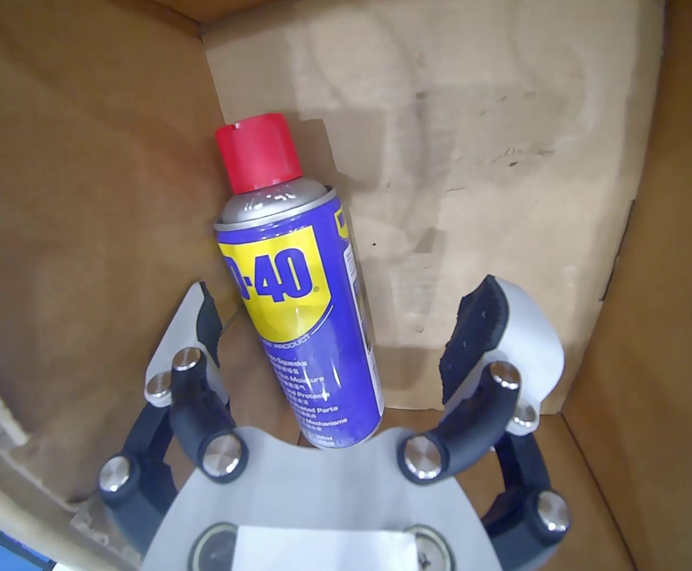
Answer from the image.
Taking depth into account, what's the distance between the point at [348, 354] and the red cap @ [260, 154]? (Unit: millimeters)
Answer:
107 millimetres
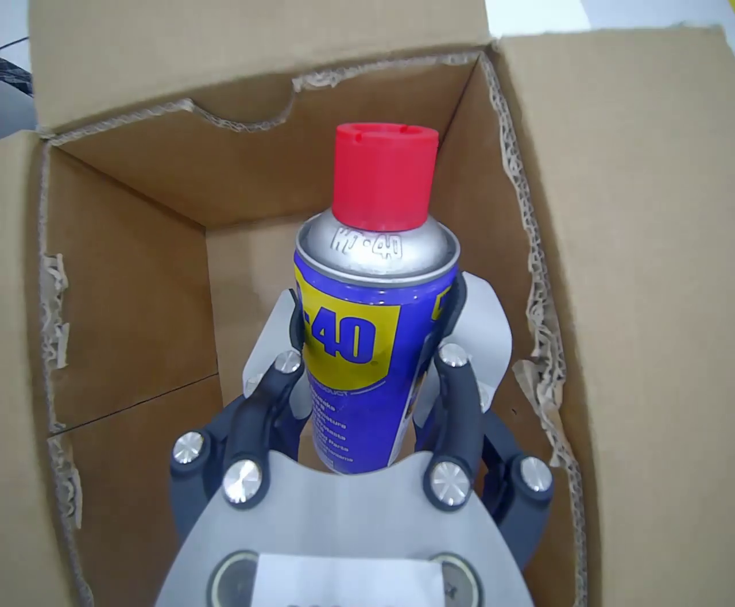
Taking depth into account, what's the distance between the red cap @ [385, 173] and the cardboard box @ [132, 277]? (Unit: millimeters)
Answer:
186 millimetres
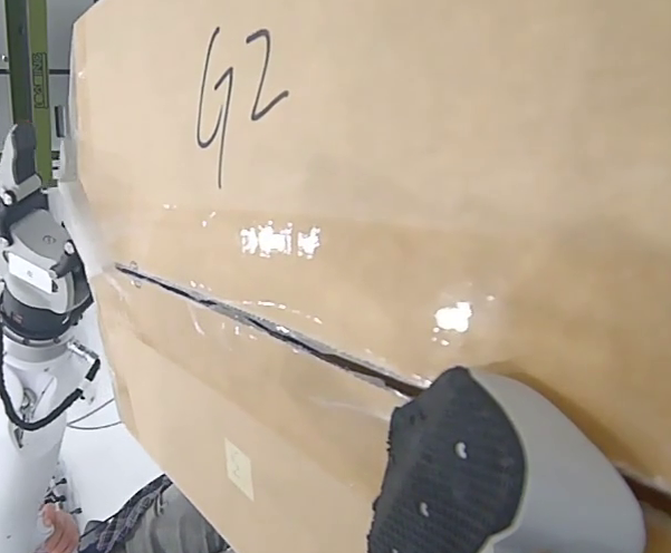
Taking depth into account, what's the distance between the point at [46, 230] and the point at [533, 503]? (Unit: millimeters)
Answer:
362 millimetres
